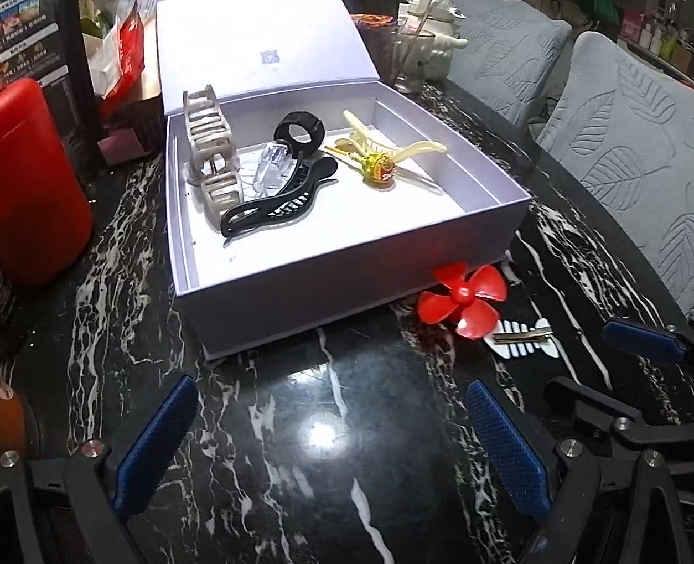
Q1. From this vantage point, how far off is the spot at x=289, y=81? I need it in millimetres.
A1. Around 288 mm.

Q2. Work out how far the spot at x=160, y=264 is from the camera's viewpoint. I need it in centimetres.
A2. Roughly 22.0 cm.

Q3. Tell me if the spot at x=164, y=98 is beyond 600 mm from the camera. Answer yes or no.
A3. No

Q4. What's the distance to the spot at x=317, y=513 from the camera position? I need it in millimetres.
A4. It's about 133 mm away.

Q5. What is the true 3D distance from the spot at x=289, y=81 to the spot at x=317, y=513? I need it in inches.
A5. I get 13.6 in.

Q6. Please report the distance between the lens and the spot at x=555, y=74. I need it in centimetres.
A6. The depth is 52.9 cm.

